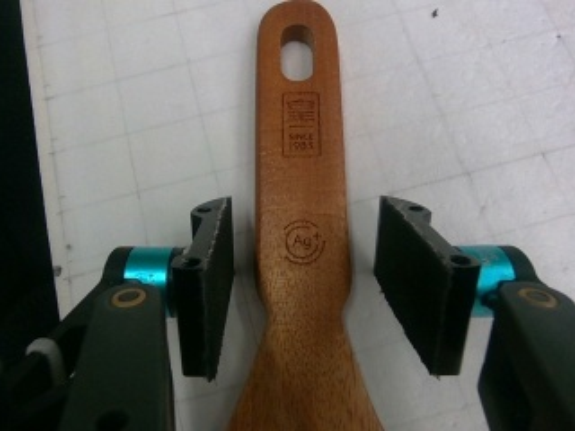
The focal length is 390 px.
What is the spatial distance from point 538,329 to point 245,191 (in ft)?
0.25

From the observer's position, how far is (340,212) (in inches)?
3.56

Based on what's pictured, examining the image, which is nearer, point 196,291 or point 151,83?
point 196,291

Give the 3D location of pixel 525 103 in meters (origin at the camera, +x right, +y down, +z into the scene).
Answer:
(0.073, -0.034, 0.123)

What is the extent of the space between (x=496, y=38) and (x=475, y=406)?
0.11m

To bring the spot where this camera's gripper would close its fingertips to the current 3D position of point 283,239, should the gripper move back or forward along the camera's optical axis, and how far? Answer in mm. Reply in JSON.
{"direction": "back", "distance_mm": 23}

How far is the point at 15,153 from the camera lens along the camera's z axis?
19.2 centimetres

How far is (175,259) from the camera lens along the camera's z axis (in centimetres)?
7.0

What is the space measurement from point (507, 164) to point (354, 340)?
6.8 centimetres

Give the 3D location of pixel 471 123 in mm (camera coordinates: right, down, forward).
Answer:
(55, -28, 121)

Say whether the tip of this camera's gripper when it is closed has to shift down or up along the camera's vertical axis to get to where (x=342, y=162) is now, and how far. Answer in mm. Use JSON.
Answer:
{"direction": "up", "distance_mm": 19}

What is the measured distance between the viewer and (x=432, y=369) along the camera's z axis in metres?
0.07

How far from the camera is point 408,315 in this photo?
0.08 m

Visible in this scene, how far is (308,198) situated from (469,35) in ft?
0.28

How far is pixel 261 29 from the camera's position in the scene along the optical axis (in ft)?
0.39

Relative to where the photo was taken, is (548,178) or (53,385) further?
(548,178)

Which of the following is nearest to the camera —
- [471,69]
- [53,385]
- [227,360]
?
[53,385]

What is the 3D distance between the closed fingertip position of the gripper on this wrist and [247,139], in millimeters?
33

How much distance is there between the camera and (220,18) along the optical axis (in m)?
0.13

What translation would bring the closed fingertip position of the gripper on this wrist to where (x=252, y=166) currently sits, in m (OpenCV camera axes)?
(-0.013, -0.021, 0.002)

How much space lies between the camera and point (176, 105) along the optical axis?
119 millimetres

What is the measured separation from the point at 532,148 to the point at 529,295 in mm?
72

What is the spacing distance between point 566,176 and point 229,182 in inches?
3.86

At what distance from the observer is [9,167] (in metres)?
0.19

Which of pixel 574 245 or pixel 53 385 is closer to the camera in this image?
pixel 53 385

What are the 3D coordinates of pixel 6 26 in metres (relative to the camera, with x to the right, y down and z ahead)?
(-0.152, -0.103, 0.201)

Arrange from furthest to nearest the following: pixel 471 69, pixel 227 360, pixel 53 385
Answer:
pixel 471 69, pixel 227 360, pixel 53 385
